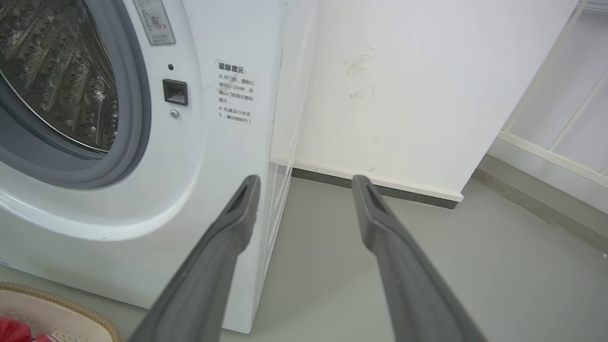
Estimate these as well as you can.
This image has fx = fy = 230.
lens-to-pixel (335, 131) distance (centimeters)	86
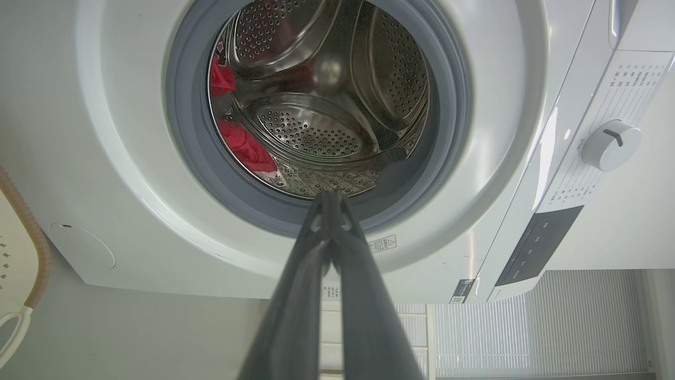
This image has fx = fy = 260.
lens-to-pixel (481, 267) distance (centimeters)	40
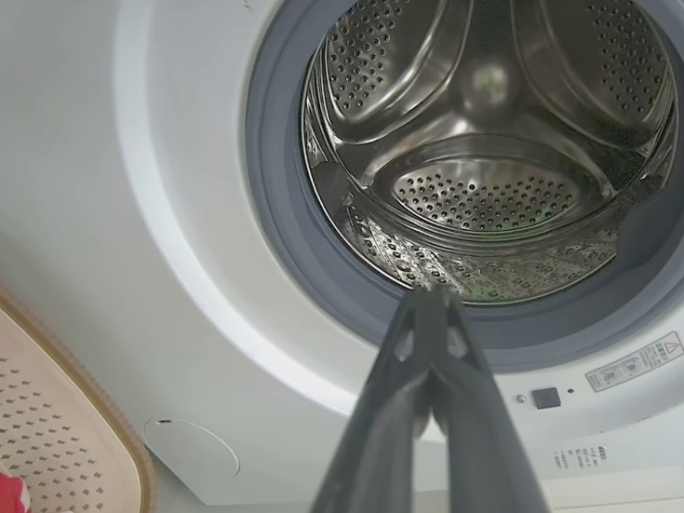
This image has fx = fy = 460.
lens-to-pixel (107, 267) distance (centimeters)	43
